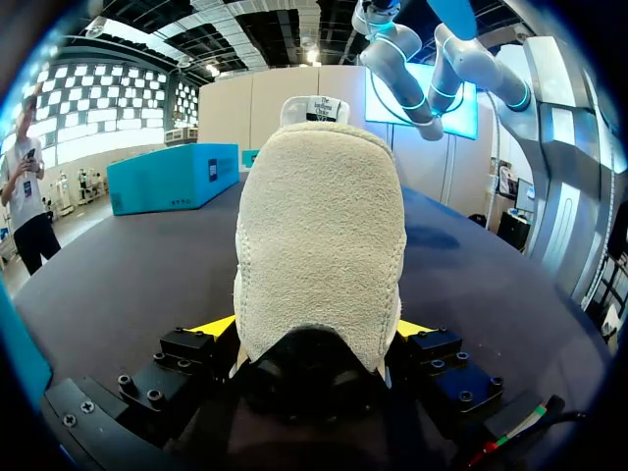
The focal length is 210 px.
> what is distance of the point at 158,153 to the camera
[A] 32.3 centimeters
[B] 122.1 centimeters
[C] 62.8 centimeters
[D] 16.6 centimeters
[A] 32.3 centimeters
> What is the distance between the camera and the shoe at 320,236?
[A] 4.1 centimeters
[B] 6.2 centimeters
[B] 6.2 centimeters
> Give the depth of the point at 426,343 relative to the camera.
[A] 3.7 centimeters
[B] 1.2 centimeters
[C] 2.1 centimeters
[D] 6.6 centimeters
[D] 6.6 centimeters
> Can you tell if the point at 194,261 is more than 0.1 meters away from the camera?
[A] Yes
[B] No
[A] Yes
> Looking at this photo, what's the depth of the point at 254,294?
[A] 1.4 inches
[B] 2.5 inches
[B] 2.5 inches
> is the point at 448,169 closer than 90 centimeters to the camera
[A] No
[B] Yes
[A] No
